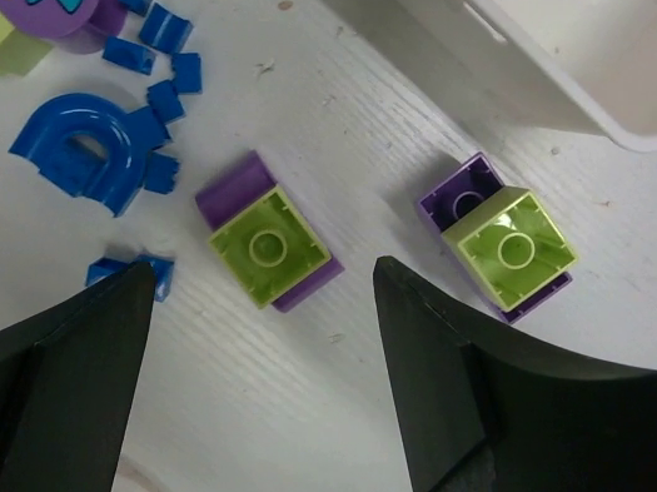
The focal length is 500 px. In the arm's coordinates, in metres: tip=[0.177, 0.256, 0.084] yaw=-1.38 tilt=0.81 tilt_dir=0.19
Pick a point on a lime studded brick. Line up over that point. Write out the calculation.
Lime studded brick: pixel (268, 246)
Where the gripper would land: (265, 253)
Offset right in the image: about 0.001 m
Offset up in the image: about 0.003 m
Image right, in the arm's axes = (cos(yaw), sin(yaw)) = (cos(-1.38), sin(-1.38)) = (0.190, -0.982)
Image up, in the arm's axes = (-sin(yaw), cos(yaw)) = (0.982, 0.190)
Move = offset right * image right + offset up * image up = 0.001 * (0.190, -0.982) + 0.003 * (0.982, 0.190) = (0.003, 0.000) m
Target = tip + move = (0.177, 0.256) + (0.003, 0.000) = (0.180, 0.256) m
Distance to move = sqrt(0.003^2 + 0.000^2) = 0.003 m
Lined up to begin with (within 0.02 m)? 0.003 < 0.02, so yes
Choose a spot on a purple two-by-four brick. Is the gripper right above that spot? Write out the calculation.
Purple two-by-four brick: pixel (243, 185)
Where the gripper would land: (265, 253)
Offset right in the image: about -0.009 m
Offset up in the image: about 0.023 m
Image right, in the arm's axes = (cos(yaw), sin(yaw)) = (cos(-1.38), sin(-1.38)) = (0.190, -0.982)
Image up, in the arm's axes = (-sin(yaw), cos(yaw)) = (0.982, 0.190)
Move = offset right * image right + offset up * image up = -0.009 * (0.190, -0.982) + 0.023 * (0.982, 0.190) = (0.021, 0.013) m
Target = tip + move = (0.177, 0.256) + (0.021, 0.013) = (0.198, 0.269) m
Distance to move = sqrt(0.021^2 + 0.013^2) = 0.025 m
Lined up (within 0.02 m)? 0.025 >= 0.02, so no
